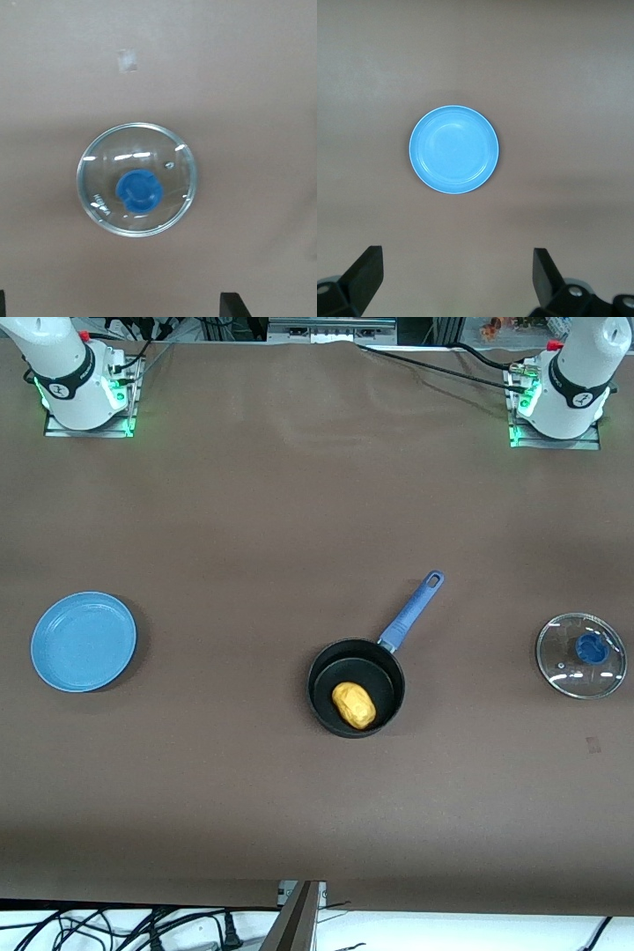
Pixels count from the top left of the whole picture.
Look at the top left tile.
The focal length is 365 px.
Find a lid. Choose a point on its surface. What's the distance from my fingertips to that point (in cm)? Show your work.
Where the fingertips would meet: at (114, 299), depth ~ 16.4 cm
Lid: at (136, 179), depth ~ 47.9 cm
Ahead = object depth - fingertip depth = 47.9 - 16.4 = 31.5 cm
Right of the fingertips ~ 1.0 cm
Down from the fingertips ~ -3.9 cm
Straight-line distance = sqrt(ahead**2 + right**2 + down**2) = sqrt(31.5**2 + 1.0**2 + (-3.9)**2) = 31.8 cm
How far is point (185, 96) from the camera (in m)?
0.505
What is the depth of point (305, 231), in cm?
56.9
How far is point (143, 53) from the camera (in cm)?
48.7
